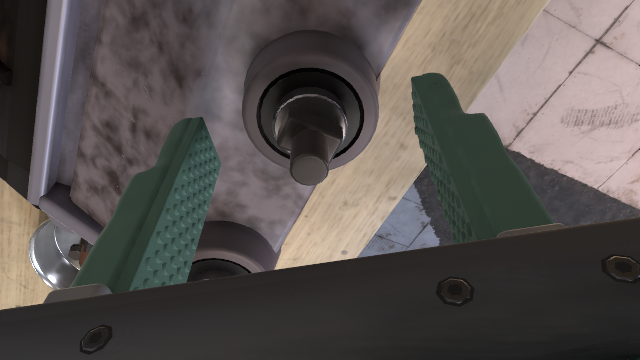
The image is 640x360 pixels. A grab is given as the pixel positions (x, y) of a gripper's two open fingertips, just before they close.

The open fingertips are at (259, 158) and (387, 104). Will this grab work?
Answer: Yes

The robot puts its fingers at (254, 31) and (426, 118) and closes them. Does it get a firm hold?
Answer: No

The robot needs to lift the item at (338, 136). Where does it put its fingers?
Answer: [[223, 73], [389, 152]]

